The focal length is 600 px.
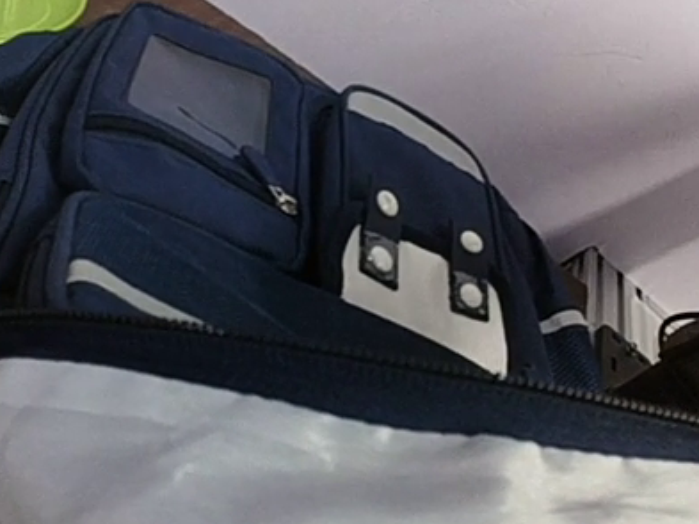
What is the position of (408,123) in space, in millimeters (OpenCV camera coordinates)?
(37, -90, 378)

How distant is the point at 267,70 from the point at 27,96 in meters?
0.141

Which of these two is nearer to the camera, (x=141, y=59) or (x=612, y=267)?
(x=141, y=59)

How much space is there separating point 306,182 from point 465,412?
8.99 inches

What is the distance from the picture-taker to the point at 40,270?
0.164m

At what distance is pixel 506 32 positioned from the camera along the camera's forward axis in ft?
1.616

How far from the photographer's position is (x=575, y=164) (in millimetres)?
539

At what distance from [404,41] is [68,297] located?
449 millimetres

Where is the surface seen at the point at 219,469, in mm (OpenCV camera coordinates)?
(-16, 26, 70)

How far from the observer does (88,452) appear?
0.238 ft

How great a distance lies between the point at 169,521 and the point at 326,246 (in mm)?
211

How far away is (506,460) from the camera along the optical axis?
7.7cm

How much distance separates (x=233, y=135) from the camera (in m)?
0.282

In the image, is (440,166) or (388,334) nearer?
(388,334)

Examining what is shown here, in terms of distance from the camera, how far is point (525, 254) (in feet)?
1.255

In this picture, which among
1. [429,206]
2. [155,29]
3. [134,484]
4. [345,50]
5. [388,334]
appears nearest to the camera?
[134,484]

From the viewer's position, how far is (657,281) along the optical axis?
22.76 inches

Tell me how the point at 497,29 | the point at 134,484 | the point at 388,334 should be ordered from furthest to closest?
the point at 497,29
the point at 388,334
the point at 134,484

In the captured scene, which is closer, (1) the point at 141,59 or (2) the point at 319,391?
(2) the point at 319,391

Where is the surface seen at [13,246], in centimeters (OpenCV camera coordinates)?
(-11.2, -0.6, 17.9)

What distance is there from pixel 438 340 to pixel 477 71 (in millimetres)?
332

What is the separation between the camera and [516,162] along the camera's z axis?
55.8 cm

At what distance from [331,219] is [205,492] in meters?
0.221
